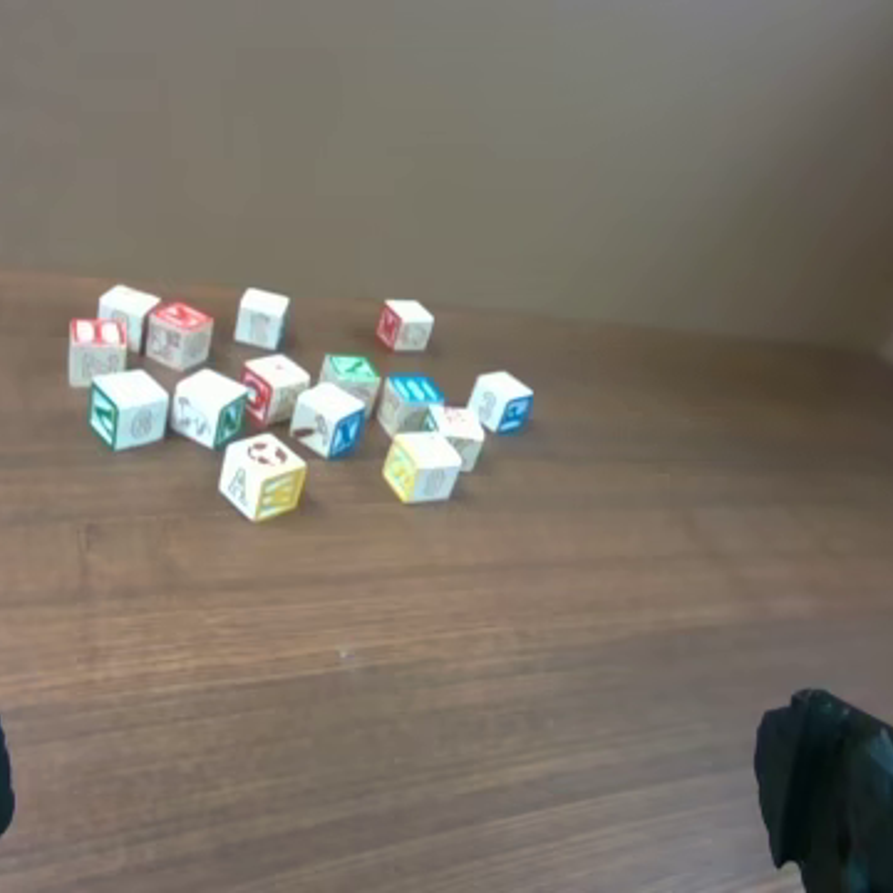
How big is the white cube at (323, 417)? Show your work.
Physical size ≈ 4.1 cm
Opposite edges: (296, 404), (359, 435)
Apparent size = √((359 - 296)² + (435 - 404)²) = 70 px
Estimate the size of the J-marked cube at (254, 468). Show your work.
Physical size ≈ 4.6 cm
Opposite edges: (230, 444), (293, 507)
Apparent size = √((293 - 230)² + (507 - 444)²) = 89 px
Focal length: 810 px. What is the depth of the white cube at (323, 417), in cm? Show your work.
Distance = focal length · physical size / apparent size = 810 · 4.1 / 70 = 47.4 cm
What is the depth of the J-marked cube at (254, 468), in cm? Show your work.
Distance = focal length · physical size / apparent size = 810 · 4.6 / 89 = 41.9 cm
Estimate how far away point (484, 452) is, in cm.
52.5
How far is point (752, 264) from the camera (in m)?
0.83
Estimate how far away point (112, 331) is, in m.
0.47
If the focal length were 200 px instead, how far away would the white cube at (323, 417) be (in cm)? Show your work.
Distance = focal length · physical size / apparent size = 200 · 4.1 / 70 = 11.7 cm
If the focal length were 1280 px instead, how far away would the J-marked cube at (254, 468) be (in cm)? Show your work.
Distance = focal length · physical size / apparent size = 1280 · 4.6 / 89 = 66.2 cm
